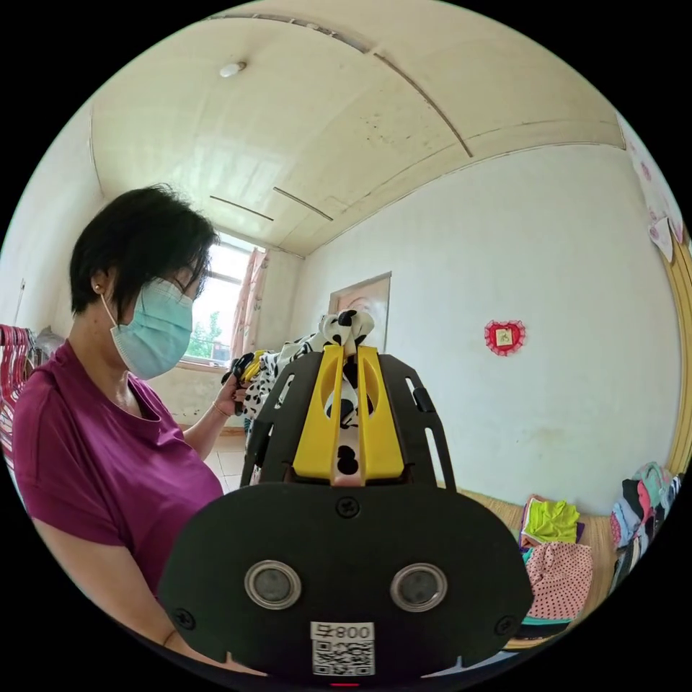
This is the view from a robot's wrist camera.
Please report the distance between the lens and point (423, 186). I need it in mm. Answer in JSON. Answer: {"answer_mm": 1577}
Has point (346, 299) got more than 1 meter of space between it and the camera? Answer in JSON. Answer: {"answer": true}
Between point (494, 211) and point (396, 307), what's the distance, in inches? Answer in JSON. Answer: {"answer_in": 45.7}
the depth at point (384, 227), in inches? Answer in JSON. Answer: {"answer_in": 77.3}
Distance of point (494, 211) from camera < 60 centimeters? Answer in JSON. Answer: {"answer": false}
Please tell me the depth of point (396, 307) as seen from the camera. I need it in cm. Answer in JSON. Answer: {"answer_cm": 174.3}
